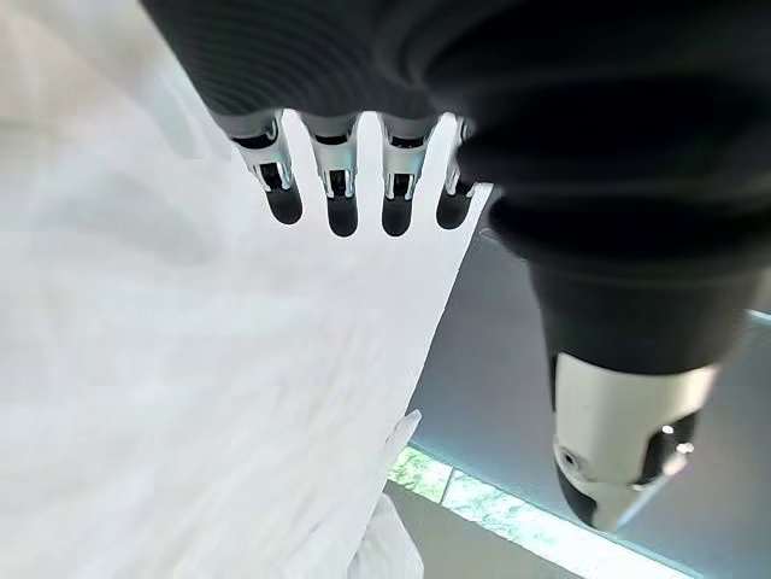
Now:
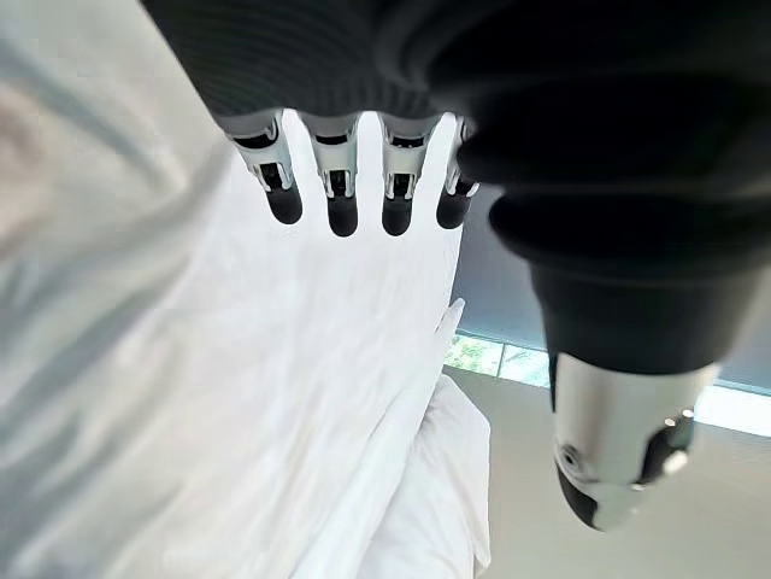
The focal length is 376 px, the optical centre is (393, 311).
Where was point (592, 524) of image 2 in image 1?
on the gripper
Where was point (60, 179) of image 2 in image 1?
out of view
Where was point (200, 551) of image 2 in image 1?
out of view
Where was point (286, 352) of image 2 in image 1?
[135, 485]
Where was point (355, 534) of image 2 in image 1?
out of view
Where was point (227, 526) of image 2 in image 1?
out of view
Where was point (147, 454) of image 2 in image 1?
out of view
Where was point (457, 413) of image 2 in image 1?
[389, 546]
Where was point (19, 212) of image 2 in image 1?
out of view
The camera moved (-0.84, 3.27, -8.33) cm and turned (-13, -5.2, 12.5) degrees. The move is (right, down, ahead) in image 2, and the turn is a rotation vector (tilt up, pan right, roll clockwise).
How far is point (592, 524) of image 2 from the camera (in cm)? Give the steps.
Same point in image 1: it moves with the camera, so can't triangulate
Depth by eye ≈ 9.9 cm
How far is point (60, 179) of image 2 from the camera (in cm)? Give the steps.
Same point in image 1: out of view, so can't triangulate
Depth by eye ≈ 14.0 cm
